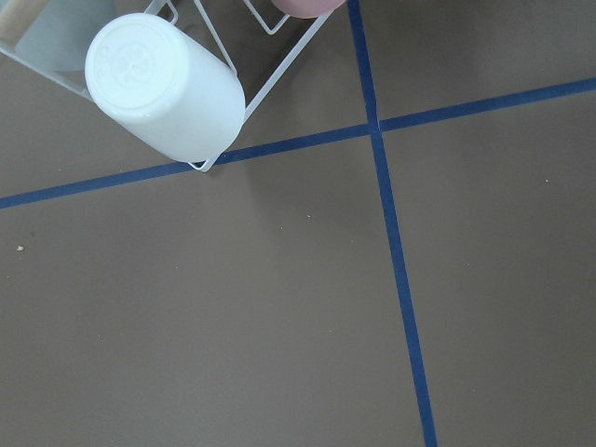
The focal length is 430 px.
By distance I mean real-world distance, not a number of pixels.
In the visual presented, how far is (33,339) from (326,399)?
277mm

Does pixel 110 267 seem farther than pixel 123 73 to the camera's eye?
Yes

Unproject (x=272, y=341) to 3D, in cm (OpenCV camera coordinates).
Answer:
(-2.2, 9.9, 37.3)

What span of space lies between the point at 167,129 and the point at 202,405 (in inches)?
10.03

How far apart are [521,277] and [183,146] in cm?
27.6

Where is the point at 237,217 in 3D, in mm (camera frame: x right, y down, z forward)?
(-54, -8, 378)

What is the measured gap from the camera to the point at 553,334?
1.124 feet

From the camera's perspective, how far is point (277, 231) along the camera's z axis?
1.225ft

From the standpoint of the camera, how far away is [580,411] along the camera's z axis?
33.9cm

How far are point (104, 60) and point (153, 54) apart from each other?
26 millimetres

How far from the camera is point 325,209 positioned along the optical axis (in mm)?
368

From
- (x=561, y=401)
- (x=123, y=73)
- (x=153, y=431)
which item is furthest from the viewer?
(x=153, y=431)

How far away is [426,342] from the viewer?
1.167 feet

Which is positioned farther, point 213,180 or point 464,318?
point 213,180

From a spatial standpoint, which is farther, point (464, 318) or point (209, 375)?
point (209, 375)

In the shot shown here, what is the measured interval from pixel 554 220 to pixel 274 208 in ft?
0.743

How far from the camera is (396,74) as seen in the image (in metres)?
0.361

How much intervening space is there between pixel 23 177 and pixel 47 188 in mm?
27

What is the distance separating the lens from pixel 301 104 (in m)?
0.372

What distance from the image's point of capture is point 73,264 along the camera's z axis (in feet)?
1.307

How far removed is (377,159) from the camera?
1.189 feet

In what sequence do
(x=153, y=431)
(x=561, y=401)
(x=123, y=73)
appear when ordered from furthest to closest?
(x=153, y=431), (x=561, y=401), (x=123, y=73)

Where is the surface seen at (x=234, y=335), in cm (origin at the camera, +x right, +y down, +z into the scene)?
(-5.6, 9.6, 37.7)
